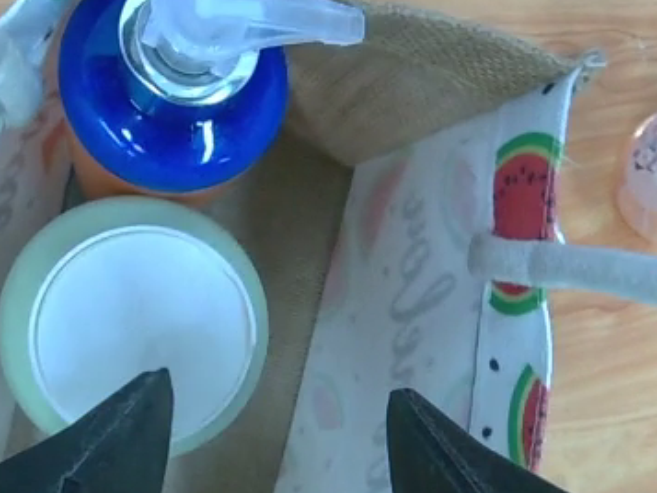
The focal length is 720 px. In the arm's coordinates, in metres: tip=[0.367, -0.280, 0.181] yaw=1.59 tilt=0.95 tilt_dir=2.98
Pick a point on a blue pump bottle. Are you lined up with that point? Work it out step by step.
Blue pump bottle: at (170, 56)
Where the gripper would land if it went straight down: (261, 395)
Offset right in the picture ≈ -0.025 m
Offset up in the picture ≈ 0.066 m
Picture right, in the arm's axes = (cos(yaw), sin(yaw)) = (cos(1.59), sin(1.59)) = (-0.019, 1.000)
Picture up, in the arm's axes = (-sin(yaw), cos(yaw)) = (-1.000, -0.019)
Move = offset right · picture right + offset up · picture up = -0.025 · (-0.019, 1.000) + 0.066 · (-1.000, -0.019) = (-0.066, -0.026) m
Target = tip + move = (0.367, -0.280) + (-0.066, -0.026) = (0.301, -0.306) m
Distance to move = √((-0.066)² + (-0.026)²) = 0.071 m
Lined up (within 0.02 m)? 0.071 ≥ 0.02, so no
